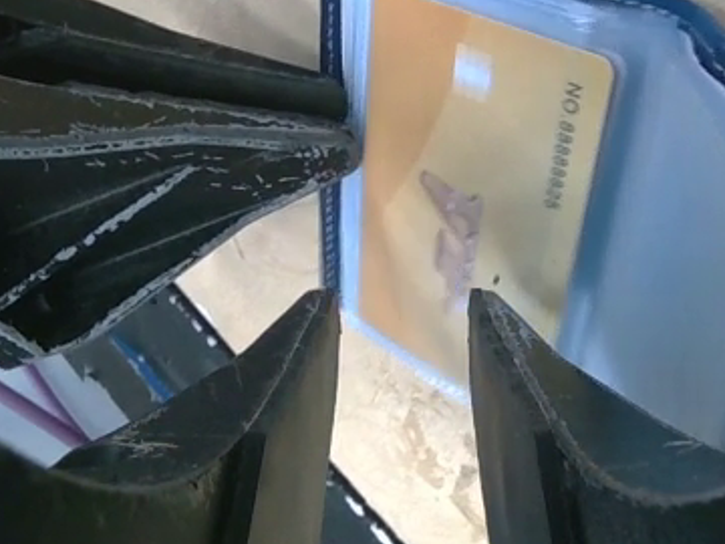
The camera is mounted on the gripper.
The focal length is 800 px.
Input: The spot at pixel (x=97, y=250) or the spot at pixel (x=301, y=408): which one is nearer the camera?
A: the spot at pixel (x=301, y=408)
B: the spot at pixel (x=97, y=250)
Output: A: the spot at pixel (x=301, y=408)
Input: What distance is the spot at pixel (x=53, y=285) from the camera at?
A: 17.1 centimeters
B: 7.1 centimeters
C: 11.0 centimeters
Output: A: 17.1 centimeters
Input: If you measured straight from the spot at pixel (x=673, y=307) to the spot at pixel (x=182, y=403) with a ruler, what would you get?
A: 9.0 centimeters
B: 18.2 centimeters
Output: A: 9.0 centimeters
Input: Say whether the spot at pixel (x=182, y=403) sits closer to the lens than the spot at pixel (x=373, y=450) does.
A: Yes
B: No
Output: A: Yes
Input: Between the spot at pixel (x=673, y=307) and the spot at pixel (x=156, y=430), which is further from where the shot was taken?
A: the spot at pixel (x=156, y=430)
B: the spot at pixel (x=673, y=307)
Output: B: the spot at pixel (x=673, y=307)
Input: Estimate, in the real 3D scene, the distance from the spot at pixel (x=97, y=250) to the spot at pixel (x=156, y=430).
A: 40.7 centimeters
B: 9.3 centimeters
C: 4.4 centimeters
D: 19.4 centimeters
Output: B: 9.3 centimeters
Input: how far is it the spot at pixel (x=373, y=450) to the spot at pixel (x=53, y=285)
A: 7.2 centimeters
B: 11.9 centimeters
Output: B: 11.9 centimeters
